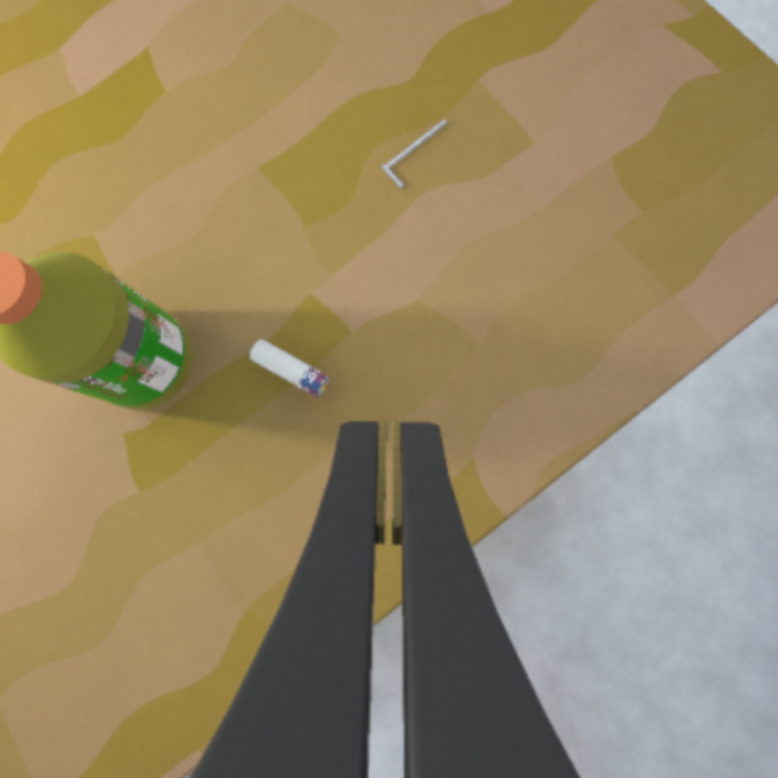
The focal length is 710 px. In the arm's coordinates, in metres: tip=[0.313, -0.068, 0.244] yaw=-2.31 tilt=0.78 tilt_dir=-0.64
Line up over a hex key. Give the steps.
Hex key: at (389, 165)
Going straight down, the gripper lands at: (439, 491)
Gap right in the picture ≈ -0.033 m
Gap up in the picture ≈ 0.211 m
Picture right, in the arm's axes = (cos(yaw), sin(yaw)) = (cos(-2.31), sin(-2.31)) = (-0.674, -0.739)
Picture up, in the arm's axes = (-sin(yaw), cos(yaw)) = (0.739, -0.674)
Move = gap right * picture right + gap up * picture up = -0.033 * (-0.674, -0.739) + 0.211 * (0.739, -0.674) = (0.178, -0.118) m
Goal = tip + move = (0.313, -0.068) + (0.178, -0.118) = (0.491, -0.186) m
Distance to move = sqrt(0.178^2 + (-0.118)^2) = 0.214 m
Lined up to begin with (within 0.02 m)? 0.214 >= 0.02, so no
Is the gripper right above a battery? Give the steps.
Battery: at (290, 367)
Going straight down, the gripper lands at: (439, 491)
Gap right in the picture ≈ -0.090 m
Gap up in the picture ≈ 0.072 m
Picture right, in the arm's axes = (cos(yaw), sin(yaw)) = (cos(-2.31), sin(-2.31)) = (-0.674, -0.739)
Picture up, in the arm's axes = (-sin(yaw), cos(yaw)) = (0.739, -0.674)
Move = gap right * picture right + gap up * picture up = -0.090 * (-0.674, -0.739) + 0.072 * (0.739, -0.674) = (0.114, 0.018) m
Goal = tip + move = (0.313, -0.068) + (0.114, 0.018) = (0.427, -0.050) m
Distance to move = sqrt(0.114^2 + 0.018^2) = 0.115 m
Lined up (within 0.02 m)? 0.115 >= 0.02, so no
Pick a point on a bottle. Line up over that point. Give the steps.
Bottle: at (78, 328)
Going straight down, the gripper lands at: (439, 491)
Gap right in the picture ≈ -0.168 m
Gap up in the picture ≈ 0.070 m
Picture right, in the arm's axes = (cos(yaw), sin(yaw)) = (cos(-2.31), sin(-2.31)) = (-0.674, -0.739)
Picture up, in the arm's axes = (-sin(yaw), cos(yaw)) = (0.739, -0.674)
Move = gap right * picture right + gap up * picture up = -0.168 * (-0.674, -0.739) + 0.070 * (0.739, -0.674) = (0.165, 0.077) m
Goal = tip + move = (0.313, -0.068) + (0.165, 0.077) = (0.478, 0.009) m
Distance to move = sqrt(0.165^2 + 0.077^2) = 0.182 m
Lined up to begin with (within 0.02 m)? 0.182 >= 0.02, so no
